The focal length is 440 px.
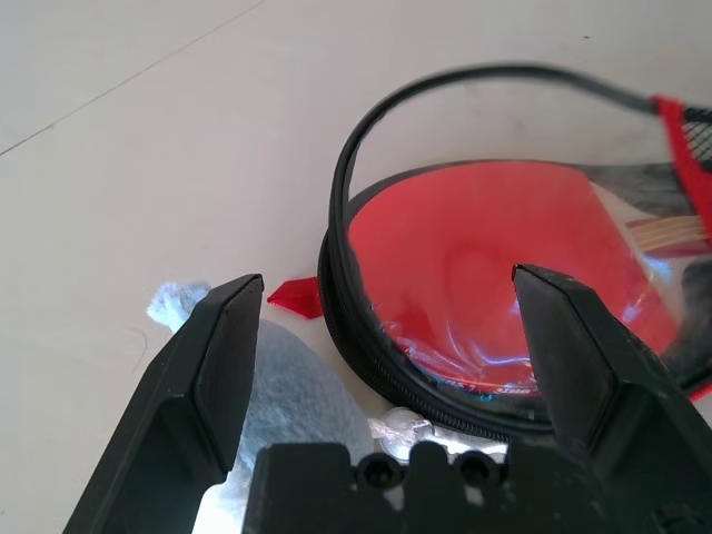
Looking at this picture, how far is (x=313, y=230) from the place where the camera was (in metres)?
0.301

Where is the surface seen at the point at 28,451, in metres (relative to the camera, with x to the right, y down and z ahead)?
(-0.152, 0.085, 0.202)

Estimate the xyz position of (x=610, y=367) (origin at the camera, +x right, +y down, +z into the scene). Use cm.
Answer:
(4.5, 1.8, 7.8)

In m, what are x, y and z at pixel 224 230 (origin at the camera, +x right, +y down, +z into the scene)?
(-0.092, -0.026, 0.304)

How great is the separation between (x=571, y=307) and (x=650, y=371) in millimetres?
20

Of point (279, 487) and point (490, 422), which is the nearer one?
point (279, 487)

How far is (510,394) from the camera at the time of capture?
0.676 feet

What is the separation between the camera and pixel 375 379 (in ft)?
0.725

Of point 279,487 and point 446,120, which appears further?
point 446,120

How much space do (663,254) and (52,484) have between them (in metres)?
0.336

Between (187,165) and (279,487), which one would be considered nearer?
(279,487)

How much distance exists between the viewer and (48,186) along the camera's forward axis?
0.351 m

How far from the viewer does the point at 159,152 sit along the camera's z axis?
1.237 feet

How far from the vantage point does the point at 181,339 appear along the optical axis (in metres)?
0.091

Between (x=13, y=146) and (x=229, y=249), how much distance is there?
0.880ft

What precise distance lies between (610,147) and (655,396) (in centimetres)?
33.6

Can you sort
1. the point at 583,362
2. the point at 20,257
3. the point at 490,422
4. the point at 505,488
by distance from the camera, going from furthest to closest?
the point at 20,257
the point at 490,422
the point at 583,362
the point at 505,488

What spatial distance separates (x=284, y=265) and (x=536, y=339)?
0.194 meters

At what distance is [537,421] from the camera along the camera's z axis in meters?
0.198

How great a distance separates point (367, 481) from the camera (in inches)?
2.43

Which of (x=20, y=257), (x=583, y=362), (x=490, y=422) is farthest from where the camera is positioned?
(x=20, y=257)

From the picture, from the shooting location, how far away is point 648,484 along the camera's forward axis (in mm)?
73

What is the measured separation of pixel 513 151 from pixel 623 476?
12.42 inches
